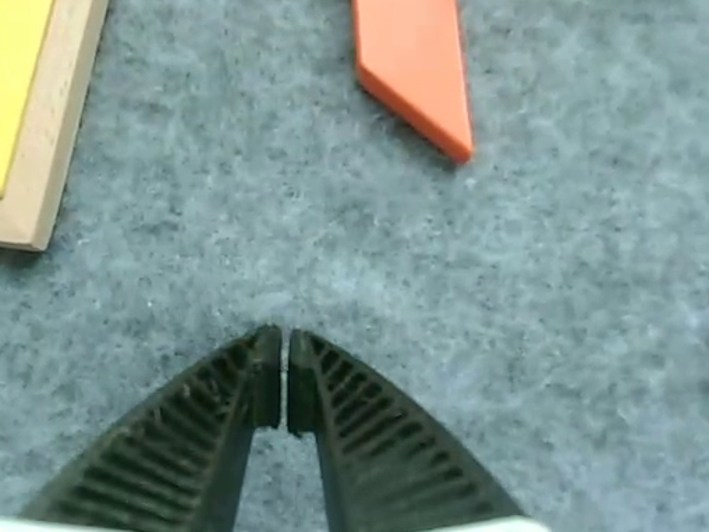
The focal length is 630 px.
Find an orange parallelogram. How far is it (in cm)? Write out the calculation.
Position in the image: (410, 59)
Endpoints: (356, 37), (458, 26)
Span in the image = √((458 − 356)² + (37 − 26)²) = 103 px
Real span ≈ 2.5 cm
Distance = focal length × real span ÷ span in the image = 630 × 2.5 ÷ 103 = 15.3 cm
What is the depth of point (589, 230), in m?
0.15
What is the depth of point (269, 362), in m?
0.12
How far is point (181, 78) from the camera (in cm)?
16.1
